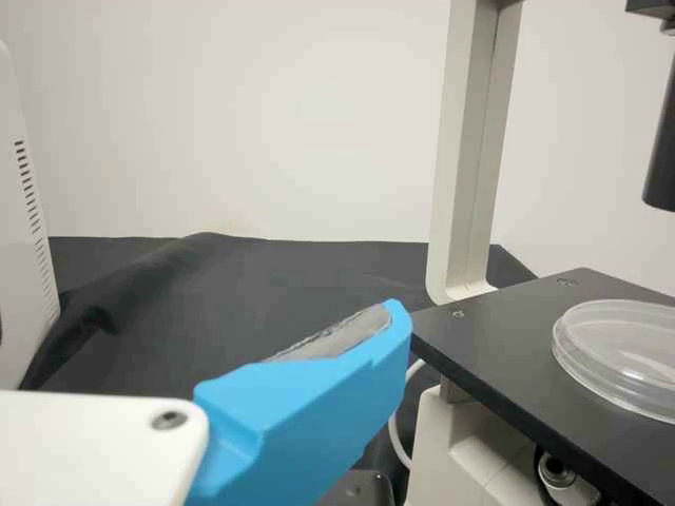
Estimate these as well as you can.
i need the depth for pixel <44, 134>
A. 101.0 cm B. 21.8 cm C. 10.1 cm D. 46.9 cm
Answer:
A. 101.0 cm
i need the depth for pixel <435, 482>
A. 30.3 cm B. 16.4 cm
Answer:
A. 30.3 cm
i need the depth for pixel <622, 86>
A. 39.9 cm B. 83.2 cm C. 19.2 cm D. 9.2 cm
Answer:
B. 83.2 cm
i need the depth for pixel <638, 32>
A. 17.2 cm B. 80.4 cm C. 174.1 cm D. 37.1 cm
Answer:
B. 80.4 cm
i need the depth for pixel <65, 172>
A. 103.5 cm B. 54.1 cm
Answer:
A. 103.5 cm
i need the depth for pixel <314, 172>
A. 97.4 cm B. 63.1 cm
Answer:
A. 97.4 cm
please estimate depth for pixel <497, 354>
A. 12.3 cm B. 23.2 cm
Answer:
B. 23.2 cm
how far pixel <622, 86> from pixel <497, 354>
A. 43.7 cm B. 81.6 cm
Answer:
B. 81.6 cm
